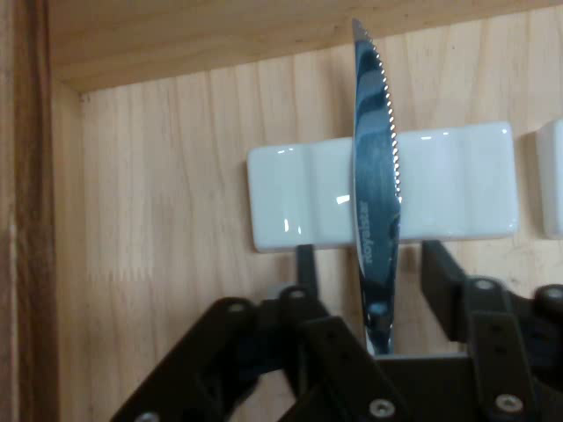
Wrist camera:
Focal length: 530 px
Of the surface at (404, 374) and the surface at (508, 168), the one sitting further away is the surface at (508, 168).
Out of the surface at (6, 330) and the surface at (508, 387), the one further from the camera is the surface at (6, 330).
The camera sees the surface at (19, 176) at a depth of 0.141 m.
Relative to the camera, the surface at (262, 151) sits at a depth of 0.216 m.
